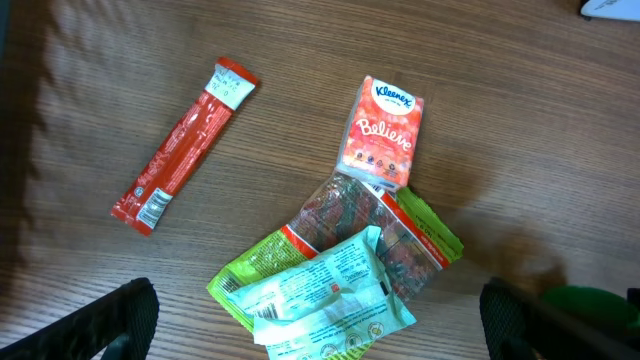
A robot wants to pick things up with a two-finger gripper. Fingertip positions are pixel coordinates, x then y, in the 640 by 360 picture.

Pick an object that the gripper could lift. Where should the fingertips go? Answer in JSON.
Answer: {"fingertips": [[157, 127], [214, 167]]}

